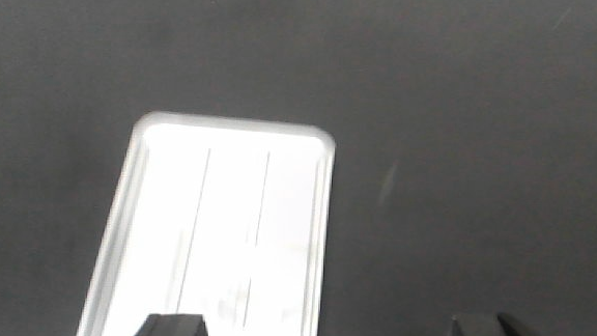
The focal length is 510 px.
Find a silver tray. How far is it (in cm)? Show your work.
Pixel: (217, 225)
Opposite edges: (89, 288), (318, 308)
Size in the image = √((318 − 89)² + (308 − 288)²) = 230 px
True size ≈ 14.9 cm
Depth = focal length × true size / size in the image = 510 × 14.9 / 230 = 33.0 cm
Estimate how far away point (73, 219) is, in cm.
36.0
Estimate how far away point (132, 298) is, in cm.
33.3
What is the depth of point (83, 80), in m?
0.41
